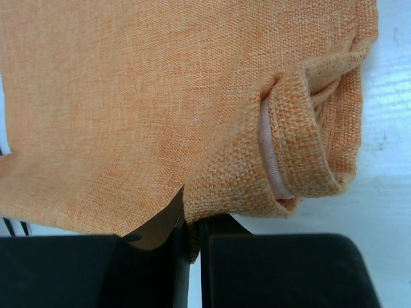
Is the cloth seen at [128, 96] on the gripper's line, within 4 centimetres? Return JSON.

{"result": false}

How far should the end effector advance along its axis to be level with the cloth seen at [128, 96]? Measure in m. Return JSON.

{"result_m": 0.118}

